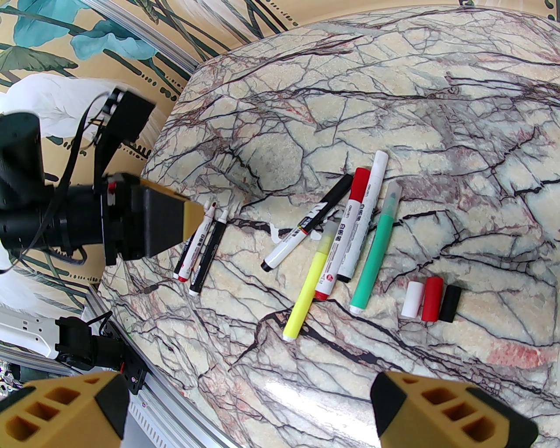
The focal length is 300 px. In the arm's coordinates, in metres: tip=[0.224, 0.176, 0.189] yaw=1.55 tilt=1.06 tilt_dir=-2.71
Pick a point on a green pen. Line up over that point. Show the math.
Green pen: pixel (376, 249)
Going straight down, the gripper lands at: (386, 349)
Gap right in the picture ≈ 0.002 m
Gap up in the picture ≈ 0.094 m
Picture right, in the arm's axes = (cos(yaw), sin(yaw)) = (cos(1.55), sin(1.55)) = (0.021, 1.000)
Picture up, in the arm's axes = (-sin(yaw), cos(yaw)) = (-1.000, 0.021)
Move = gap right × picture right + gap up × picture up = 0.002 × (0.021, 1.000) + 0.094 × (-1.000, 0.021) = (-0.094, 0.004) m
Target = tip + move = (0.224, 0.176) + (-0.094, 0.004) = (0.130, 0.180) m
Length of the move = √((-0.094)² + 0.004²) = 0.094 m
Lined up before moving (within 0.02 m)? 0.094 ≥ 0.02, so no
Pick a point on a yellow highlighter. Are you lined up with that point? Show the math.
Yellow highlighter: pixel (309, 289)
Going straight down, the gripper lands at: (386, 349)
Gap right in the picture ≈ -0.073 m
Gap up in the picture ≈ 0.069 m
Picture right, in the arm's axes = (cos(yaw), sin(yaw)) = (cos(1.55), sin(1.55)) = (0.021, 1.000)
Picture up, in the arm's axes = (-sin(yaw), cos(yaw)) = (-1.000, 0.021)
Move = gap right × picture right + gap up × picture up = -0.073 × (0.021, 1.000) + 0.069 × (-1.000, 0.021) = (-0.071, -0.072) m
Target = tip + move = (0.224, 0.176) + (-0.071, -0.072) = (0.153, 0.104) m
Length of the move = √((-0.071)² + (-0.072)²) = 0.101 m
Lined up (within 0.02 m)? 0.101 ≥ 0.02, so no
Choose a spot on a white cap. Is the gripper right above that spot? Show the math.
White cap: pixel (379, 164)
Going straight down, the gripper lands at: (386, 349)
Gap right in the picture ≈ 0.024 m, after correcting for the viewing angle (in raw pixels, the point is left of the landing spot)
Gap up in the picture ≈ 0.183 m
Picture right, in the arm's axes = (cos(yaw), sin(yaw)) = (cos(1.55), sin(1.55)) = (0.021, 1.000)
Picture up, in the arm's axes = (-sin(yaw), cos(yaw)) = (-1.000, 0.021)
Move = gap right × picture right + gap up × picture up = 0.024 × (0.021, 1.000) + 0.183 × (-1.000, 0.021) = (-0.182, 0.028) m
Target = tip + move = (0.224, 0.176) + (-0.182, 0.028) = (0.042, 0.204) m
Length of the move = √((-0.182)² + 0.028²) = 0.184 m
Lined up (within 0.02 m)? 0.184 ≥ 0.02, so no
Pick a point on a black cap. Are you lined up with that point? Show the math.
Black cap: pixel (339, 190)
Going straight down, the gripper lands at: (386, 349)
Gap right in the picture ≈ -0.028 m
Gap up in the picture ≈ 0.169 m
Picture right, in the arm's axes = (cos(yaw), sin(yaw)) = (cos(1.55), sin(1.55)) = (0.021, 1.000)
Picture up, in the arm's axes = (-sin(yaw), cos(yaw)) = (-1.000, 0.021)
Move = gap right × picture right + gap up × picture up = -0.028 × (0.021, 1.000) + 0.169 × (-1.000, 0.021) = (-0.170, -0.024) m
Target = tip + move = (0.224, 0.176) + (-0.170, -0.024) = (0.054, 0.152) m
Length of the move = √((-0.170)² + (-0.024)²) = 0.172 m
Lined up (within 0.02 m)? 0.172 ≥ 0.02, so no
